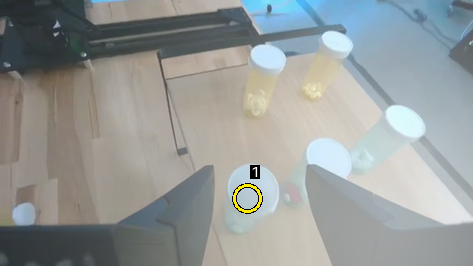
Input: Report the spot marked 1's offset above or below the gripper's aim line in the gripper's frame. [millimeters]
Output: Down by 14 mm
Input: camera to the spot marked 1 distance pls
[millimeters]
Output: About 115 mm
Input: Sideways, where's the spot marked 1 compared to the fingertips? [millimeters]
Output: Left by 7 mm
